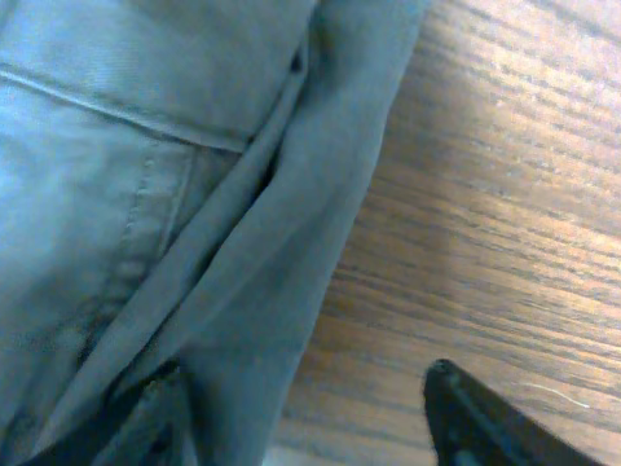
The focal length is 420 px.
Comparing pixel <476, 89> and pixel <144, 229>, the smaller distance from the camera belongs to pixel <144, 229>.
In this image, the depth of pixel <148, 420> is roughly 73 millimetres.
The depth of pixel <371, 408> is 117 millimetres.
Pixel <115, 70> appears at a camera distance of 93 millimetres.
